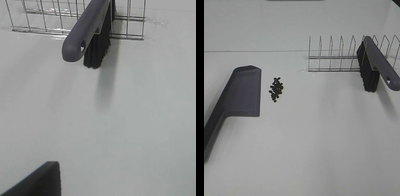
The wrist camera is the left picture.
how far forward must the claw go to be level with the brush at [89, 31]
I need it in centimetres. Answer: 30.7
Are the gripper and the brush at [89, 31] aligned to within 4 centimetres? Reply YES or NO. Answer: NO
